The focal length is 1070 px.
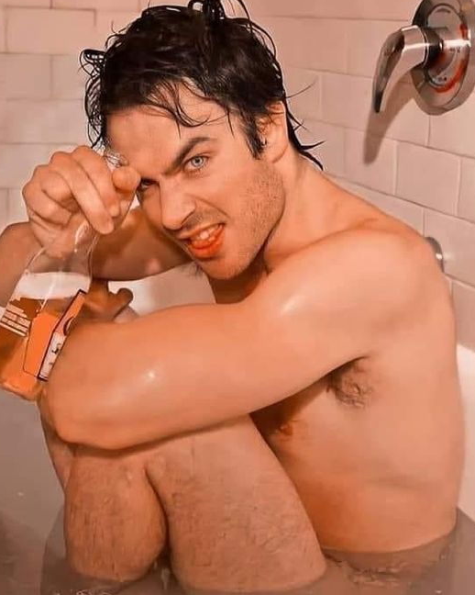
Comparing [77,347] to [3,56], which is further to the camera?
[3,56]

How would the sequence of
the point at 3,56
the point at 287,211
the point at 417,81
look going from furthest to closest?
the point at 3,56, the point at 417,81, the point at 287,211

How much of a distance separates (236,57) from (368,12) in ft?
2.22

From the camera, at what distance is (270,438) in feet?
3.70

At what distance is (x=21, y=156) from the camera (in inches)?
83.7

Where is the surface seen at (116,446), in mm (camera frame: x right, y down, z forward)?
(-108, 133, 951)

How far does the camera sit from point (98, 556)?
1.02 metres

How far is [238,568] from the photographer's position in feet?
3.31

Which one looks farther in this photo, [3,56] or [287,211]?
[3,56]

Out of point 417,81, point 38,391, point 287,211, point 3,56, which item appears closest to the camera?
point 38,391

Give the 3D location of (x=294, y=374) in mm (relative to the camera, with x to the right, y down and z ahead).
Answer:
(51, 68, 942)

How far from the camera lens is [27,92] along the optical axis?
6.87ft

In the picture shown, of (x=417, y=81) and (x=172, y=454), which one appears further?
(x=417, y=81)

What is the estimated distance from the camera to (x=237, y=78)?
104cm

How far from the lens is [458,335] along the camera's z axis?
4.87 feet

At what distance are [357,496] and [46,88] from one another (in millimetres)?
1274

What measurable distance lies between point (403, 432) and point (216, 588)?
9.4 inches

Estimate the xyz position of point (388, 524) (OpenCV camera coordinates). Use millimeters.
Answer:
(159, 239, 1122)

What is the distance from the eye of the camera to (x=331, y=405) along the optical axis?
107cm

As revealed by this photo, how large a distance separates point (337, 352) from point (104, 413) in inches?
8.5

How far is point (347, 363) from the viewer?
1.03 metres

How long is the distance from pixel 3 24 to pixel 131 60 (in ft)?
3.67

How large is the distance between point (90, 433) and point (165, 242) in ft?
1.47
